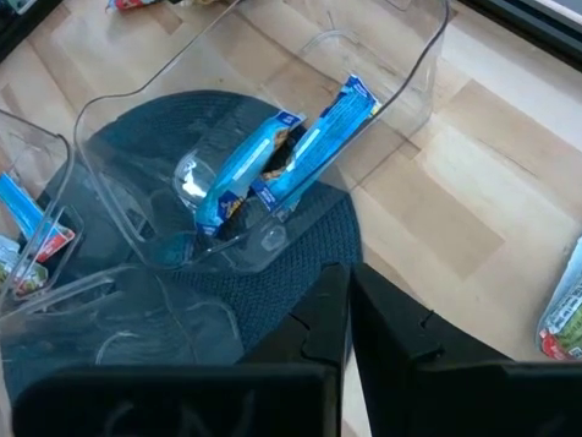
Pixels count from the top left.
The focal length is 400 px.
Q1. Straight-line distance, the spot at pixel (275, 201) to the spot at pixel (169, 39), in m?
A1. Estimated: 0.266 m.

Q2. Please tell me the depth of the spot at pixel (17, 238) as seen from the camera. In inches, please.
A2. It's about 17.6 in away.

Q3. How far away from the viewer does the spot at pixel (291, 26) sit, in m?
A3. 0.407 m or so.

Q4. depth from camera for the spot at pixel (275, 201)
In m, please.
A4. 0.331 m from the camera.

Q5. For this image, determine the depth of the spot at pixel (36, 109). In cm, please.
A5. Around 51.1 cm.

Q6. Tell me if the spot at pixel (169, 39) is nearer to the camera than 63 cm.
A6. Yes.

